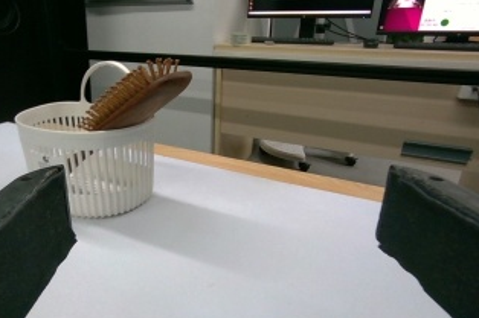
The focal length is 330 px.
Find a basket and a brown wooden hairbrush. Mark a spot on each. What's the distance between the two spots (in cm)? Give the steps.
Basket: at (104, 157), depth ≈ 32.9 cm
Brown wooden hairbrush: at (131, 101), depth ≈ 30.1 cm
Difference in the image plane ≈ 6.1 cm
Depth difference = 32.9 − 30.1 = 2.8 cm
Straight-line distance = √(difference in the image plane² + depth difference²) = √(6.1² + 2.8²) = 6.7 cm
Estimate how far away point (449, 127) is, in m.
1.190
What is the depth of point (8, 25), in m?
1.482
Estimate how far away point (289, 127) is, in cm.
148.0
